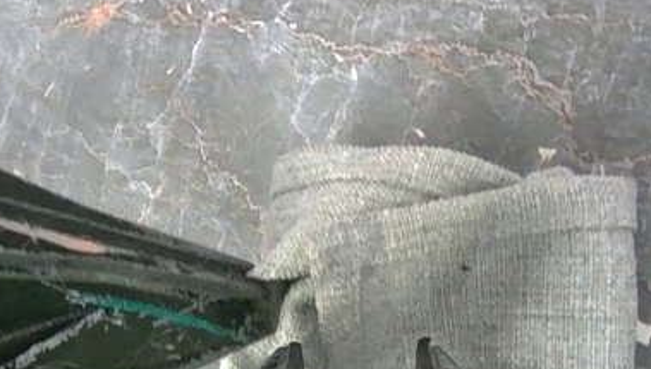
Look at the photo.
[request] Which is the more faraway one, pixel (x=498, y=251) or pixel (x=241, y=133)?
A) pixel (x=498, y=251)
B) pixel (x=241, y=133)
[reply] B
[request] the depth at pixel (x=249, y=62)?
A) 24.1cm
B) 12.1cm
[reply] A
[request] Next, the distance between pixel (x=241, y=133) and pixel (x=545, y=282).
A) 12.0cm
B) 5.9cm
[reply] A
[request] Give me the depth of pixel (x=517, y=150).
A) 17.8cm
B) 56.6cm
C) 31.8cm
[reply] A
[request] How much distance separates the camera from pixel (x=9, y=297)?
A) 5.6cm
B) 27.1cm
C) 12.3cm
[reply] C
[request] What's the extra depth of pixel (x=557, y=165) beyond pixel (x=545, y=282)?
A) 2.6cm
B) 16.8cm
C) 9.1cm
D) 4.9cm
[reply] A
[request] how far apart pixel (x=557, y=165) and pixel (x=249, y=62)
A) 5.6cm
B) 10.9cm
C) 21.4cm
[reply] B
